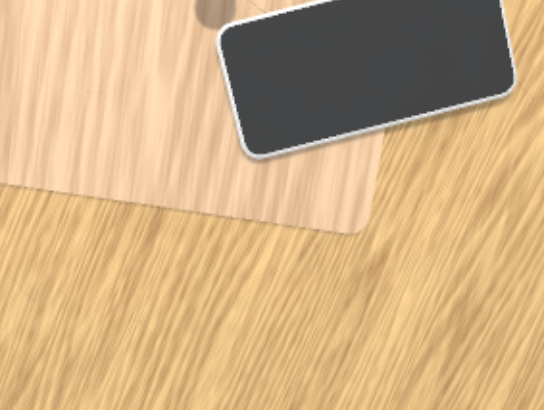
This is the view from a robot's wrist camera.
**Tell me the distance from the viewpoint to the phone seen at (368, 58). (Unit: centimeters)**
46.4 cm.

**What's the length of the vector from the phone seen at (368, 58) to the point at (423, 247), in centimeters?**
10.7 cm.

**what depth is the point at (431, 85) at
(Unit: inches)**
18.4 in.

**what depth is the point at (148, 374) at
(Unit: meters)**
0.491 m.

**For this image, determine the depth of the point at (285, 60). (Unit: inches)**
18.2 in.

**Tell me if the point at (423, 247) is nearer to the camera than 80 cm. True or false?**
True.

